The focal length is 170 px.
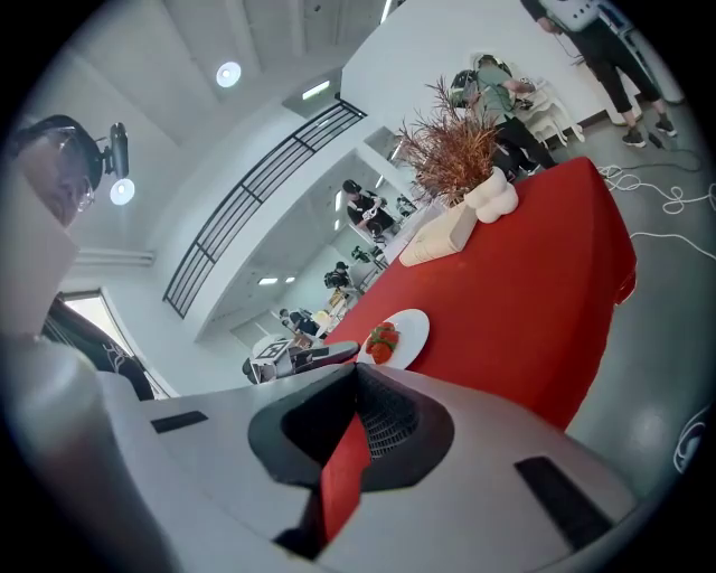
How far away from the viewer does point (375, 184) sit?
16.637 feet

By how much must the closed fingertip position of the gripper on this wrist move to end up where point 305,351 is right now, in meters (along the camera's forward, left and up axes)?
(0.155, 0.079, -0.062)

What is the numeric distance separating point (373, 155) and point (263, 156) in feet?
7.271

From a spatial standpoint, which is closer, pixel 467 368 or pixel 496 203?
pixel 467 368

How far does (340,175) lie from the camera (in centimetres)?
350.0

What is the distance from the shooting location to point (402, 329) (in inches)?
11.30

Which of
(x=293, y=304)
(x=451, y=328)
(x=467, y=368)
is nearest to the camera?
(x=467, y=368)

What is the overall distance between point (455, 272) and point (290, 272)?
4772 millimetres

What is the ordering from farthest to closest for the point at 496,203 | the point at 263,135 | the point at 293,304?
the point at 293,304 → the point at 263,135 → the point at 496,203

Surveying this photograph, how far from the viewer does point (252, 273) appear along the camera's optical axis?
3509 millimetres

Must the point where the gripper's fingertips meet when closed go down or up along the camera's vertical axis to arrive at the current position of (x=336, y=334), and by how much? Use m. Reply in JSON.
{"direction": "down", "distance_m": 0.149}

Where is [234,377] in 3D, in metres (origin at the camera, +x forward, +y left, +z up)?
(2.703, 2.510, -1.935)

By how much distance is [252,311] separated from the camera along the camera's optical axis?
14.773ft

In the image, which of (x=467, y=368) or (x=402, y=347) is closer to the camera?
(x=467, y=368)

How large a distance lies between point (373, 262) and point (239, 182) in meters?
3.035

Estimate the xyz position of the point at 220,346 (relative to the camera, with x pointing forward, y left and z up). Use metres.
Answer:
(3.052, 3.088, -1.440)

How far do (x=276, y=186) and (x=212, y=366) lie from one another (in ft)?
12.251

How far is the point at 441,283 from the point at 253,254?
10.755 ft

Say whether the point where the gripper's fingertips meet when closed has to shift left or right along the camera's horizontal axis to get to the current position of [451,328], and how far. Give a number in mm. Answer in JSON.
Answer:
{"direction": "right", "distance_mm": 132}

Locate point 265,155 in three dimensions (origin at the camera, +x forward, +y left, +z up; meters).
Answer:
(2.666, 1.859, 2.572)

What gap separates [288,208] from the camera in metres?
2.738

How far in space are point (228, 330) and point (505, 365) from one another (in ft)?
16.597

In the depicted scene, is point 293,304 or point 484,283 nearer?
point 484,283

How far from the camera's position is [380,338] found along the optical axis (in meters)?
0.276

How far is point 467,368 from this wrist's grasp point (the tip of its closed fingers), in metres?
0.131

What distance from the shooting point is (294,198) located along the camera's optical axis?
2.739 metres

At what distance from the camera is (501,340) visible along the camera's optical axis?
0.436 ft
